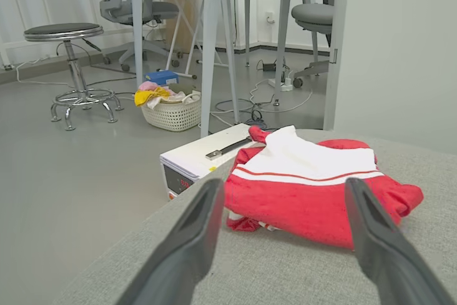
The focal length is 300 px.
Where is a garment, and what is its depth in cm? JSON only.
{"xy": [284, 186], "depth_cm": 30.9}
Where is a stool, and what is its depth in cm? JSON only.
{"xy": [87, 95], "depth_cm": 155.4}
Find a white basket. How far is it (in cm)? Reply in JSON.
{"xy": [173, 116], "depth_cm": 137.0}
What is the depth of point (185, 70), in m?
2.25
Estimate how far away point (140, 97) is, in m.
1.34
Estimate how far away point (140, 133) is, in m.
1.48
